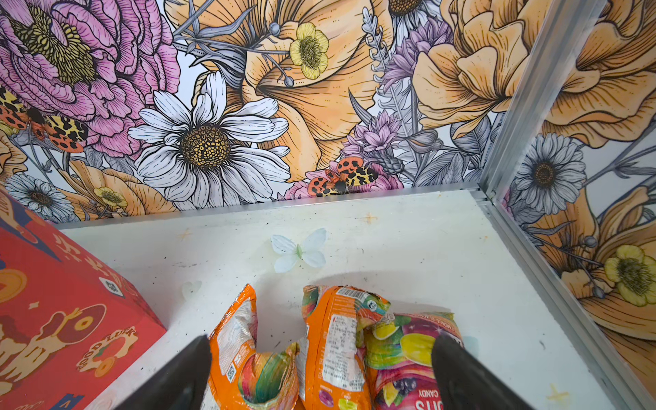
**Question:** Coming at the curled orange packet at <248, 354> from the side opposite the yellow-green multicoloured packet at <408, 347>: is that the left or right in the camera image?
1) right
2) left
**Answer:** 2

**Question:** Turn the picture upside down. Is the yellow-green multicoloured packet at <408, 347> now to the right or left of the curled orange packet at <248, 354>?
1) right
2) left
**Answer:** 2

